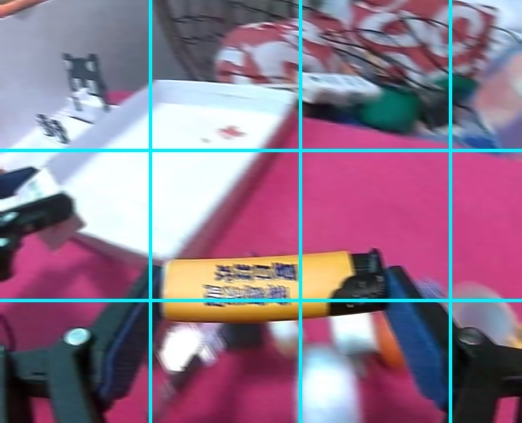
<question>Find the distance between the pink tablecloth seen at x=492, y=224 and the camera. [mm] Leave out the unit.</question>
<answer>272</answer>
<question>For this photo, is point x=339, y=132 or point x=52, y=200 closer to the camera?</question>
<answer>point x=52, y=200</answer>
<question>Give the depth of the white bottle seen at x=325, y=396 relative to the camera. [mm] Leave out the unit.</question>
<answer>163</answer>
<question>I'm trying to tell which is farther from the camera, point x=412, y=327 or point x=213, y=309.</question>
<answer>point x=213, y=309</answer>
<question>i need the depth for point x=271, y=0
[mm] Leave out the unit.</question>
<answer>691</answer>
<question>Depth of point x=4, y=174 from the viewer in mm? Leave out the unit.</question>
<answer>184</answer>
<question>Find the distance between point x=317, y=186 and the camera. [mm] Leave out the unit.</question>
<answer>346</answer>
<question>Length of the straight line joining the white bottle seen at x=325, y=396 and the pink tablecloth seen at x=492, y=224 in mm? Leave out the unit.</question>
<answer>240</answer>
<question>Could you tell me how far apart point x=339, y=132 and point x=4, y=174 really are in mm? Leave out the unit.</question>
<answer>382</answer>
